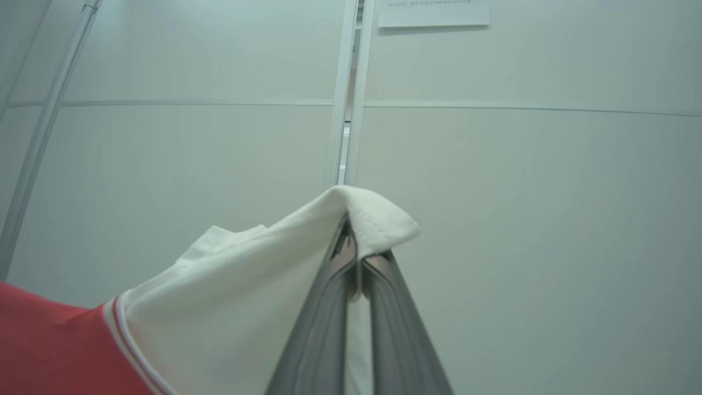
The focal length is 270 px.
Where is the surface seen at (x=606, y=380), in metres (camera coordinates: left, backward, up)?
(-0.372, -0.370, -0.267)

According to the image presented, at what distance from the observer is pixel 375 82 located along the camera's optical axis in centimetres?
53.4

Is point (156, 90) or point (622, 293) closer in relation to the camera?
point (622, 293)

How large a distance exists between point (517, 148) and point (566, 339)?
0.303 metres

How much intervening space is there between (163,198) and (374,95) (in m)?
0.468

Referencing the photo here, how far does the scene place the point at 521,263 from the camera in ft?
1.373

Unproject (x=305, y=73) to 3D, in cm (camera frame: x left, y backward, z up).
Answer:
(9.3, -55.4, 25.5)

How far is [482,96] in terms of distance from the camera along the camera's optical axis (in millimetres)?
490

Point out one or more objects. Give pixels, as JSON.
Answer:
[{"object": "wall notice", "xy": [433, 12]}]

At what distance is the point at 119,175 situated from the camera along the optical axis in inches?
22.16

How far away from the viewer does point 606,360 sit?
1.234ft

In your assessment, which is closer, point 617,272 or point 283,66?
point 617,272

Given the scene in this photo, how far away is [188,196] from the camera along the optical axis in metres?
0.524

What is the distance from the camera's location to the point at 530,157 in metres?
0.457

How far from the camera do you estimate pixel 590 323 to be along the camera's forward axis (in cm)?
38.7

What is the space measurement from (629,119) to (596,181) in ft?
0.437

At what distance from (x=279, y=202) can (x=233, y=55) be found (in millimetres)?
358
